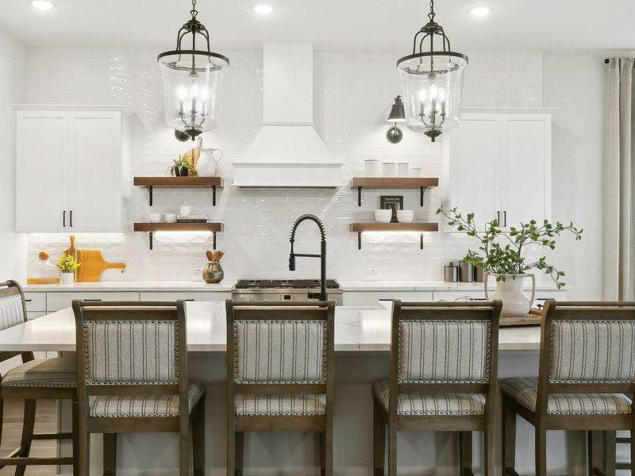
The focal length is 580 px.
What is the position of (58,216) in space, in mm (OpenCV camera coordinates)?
(-2160, -182, 4887)

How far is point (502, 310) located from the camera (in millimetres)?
2780

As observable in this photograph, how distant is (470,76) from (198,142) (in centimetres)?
251

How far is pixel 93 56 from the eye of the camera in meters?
5.21

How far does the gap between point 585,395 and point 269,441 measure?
1.35 m

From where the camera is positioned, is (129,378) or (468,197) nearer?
(129,378)

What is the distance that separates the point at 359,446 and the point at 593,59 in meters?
4.36

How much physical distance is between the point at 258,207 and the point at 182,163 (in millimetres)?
753

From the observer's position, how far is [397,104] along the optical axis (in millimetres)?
4897

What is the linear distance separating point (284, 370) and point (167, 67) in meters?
1.31

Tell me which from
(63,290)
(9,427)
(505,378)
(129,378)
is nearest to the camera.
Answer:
(129,378)

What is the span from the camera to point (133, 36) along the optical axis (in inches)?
193

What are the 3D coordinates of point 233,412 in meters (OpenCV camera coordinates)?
(-0.31, 0.65, 2.17)

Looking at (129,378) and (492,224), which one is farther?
(492,224)

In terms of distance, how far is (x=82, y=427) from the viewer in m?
2.16

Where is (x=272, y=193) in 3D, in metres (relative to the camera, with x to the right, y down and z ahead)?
(-0.40, -0.40, 5.22)

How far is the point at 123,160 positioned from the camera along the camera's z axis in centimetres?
494

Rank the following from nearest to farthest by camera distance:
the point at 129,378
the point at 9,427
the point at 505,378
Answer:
the point at 129,378 → the point at 505,378 → the point at 9,427

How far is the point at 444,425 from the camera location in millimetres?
2216

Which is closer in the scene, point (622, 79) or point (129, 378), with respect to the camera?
point (129, 378)

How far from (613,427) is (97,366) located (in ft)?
6.52

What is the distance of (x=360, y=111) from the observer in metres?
5.25

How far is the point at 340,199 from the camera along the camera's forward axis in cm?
526
